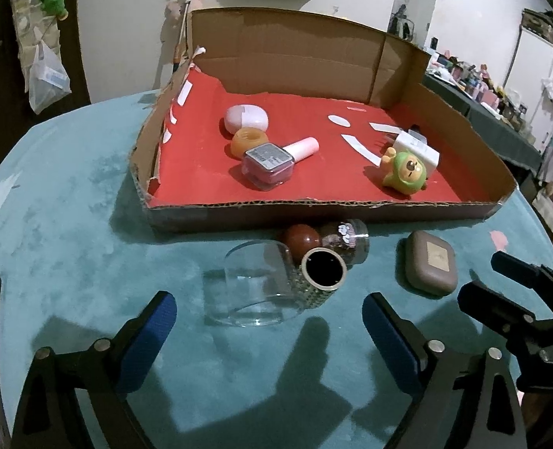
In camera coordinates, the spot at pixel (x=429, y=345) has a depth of 6.5 centimetres.
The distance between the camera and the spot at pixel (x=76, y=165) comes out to 19.3 centimetres.
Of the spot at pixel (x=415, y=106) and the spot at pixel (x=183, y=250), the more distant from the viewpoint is the spot at pixel (x=415, y=106).
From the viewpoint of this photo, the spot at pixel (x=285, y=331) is 12.6 centimetres away.
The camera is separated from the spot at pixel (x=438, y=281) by 14.1 centimetres.
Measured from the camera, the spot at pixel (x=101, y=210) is 16.0 centimetres away.
